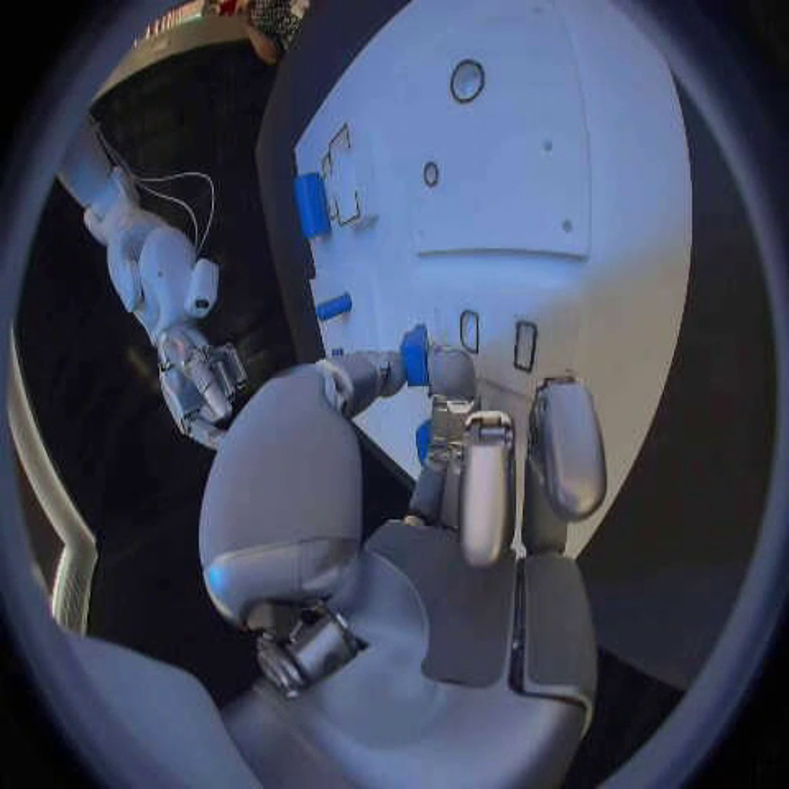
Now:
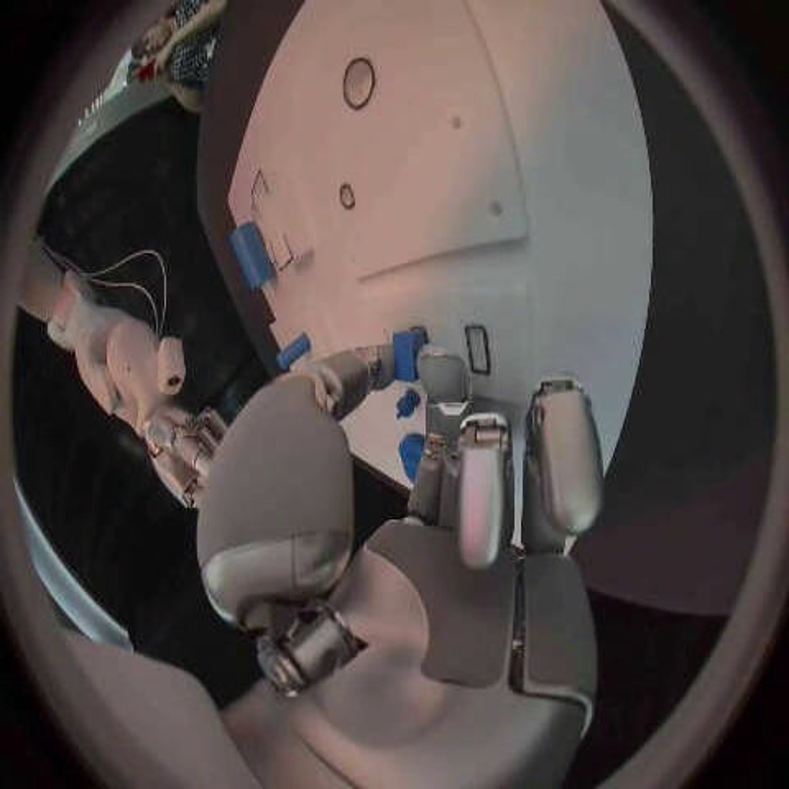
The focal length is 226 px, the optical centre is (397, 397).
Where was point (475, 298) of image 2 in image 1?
[531, 299]
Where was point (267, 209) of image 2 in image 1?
[343, 163]
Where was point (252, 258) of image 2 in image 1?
[312, 207]
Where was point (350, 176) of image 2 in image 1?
[439, 158]
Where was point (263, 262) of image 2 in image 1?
[320, 215]
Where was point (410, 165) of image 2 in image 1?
[498, 165]
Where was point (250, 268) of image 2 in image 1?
[306, 217]
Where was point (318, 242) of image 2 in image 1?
[386, 209]
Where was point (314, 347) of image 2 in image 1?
[353, 310]
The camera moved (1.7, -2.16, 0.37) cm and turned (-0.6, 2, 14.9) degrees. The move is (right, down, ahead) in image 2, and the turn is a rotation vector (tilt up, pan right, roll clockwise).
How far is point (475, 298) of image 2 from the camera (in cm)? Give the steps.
In image 1: (531, 299)
Lens distortion: too large to triangulate
Depth ≈ 10.3 cm
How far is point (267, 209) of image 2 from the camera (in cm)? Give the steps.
In image 1: (343, 163)
Lens distortion: too large to triangulate
Depth ≈ 15.4 cm
